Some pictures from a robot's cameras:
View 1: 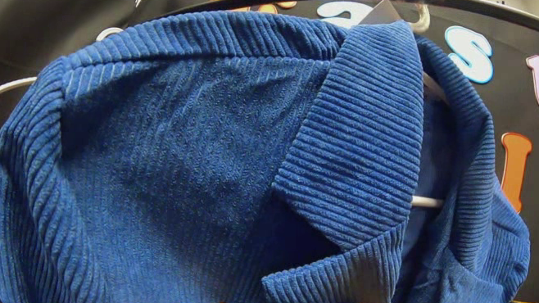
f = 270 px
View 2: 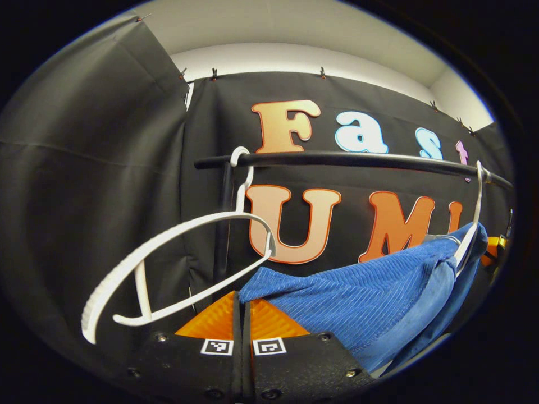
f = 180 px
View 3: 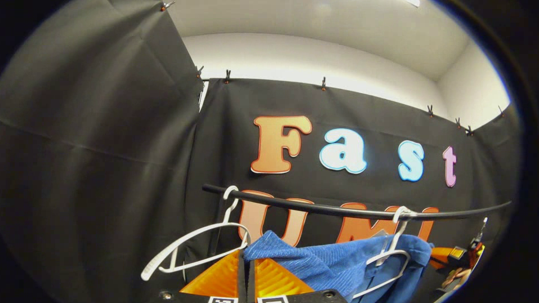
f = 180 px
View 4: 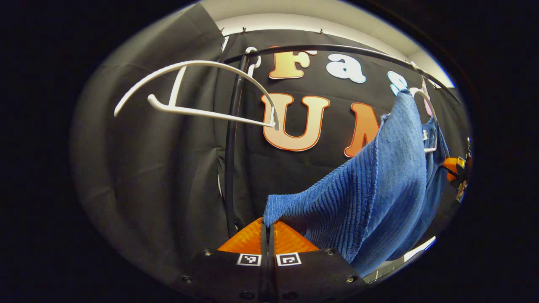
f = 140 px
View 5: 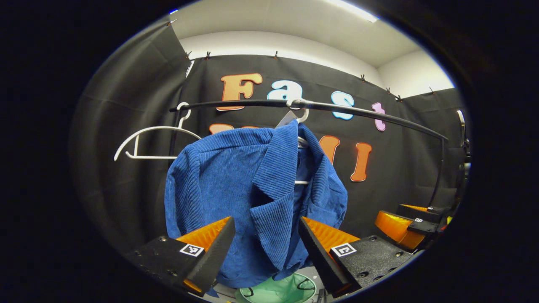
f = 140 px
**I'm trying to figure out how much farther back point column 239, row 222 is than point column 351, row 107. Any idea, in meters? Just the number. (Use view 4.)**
0.343

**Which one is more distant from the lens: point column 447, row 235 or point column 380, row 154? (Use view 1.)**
point column 447, row 235

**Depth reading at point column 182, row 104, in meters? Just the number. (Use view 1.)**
0.092

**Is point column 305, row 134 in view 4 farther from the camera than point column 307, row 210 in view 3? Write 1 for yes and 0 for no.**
1

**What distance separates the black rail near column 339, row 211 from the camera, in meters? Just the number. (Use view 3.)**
0.270

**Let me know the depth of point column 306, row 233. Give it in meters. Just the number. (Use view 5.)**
0.106

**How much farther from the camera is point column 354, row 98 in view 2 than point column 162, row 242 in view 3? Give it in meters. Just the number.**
0.087

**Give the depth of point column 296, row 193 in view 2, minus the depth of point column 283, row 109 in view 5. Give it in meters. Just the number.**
-0.129

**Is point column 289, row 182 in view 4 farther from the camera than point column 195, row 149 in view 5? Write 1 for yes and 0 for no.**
1

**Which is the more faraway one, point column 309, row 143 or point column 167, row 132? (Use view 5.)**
point column 167, row 132

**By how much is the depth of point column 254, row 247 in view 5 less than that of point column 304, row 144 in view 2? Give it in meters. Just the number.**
0.416

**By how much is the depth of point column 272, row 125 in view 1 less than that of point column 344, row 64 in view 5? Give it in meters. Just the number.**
0.613

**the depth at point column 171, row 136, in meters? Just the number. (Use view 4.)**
0.399

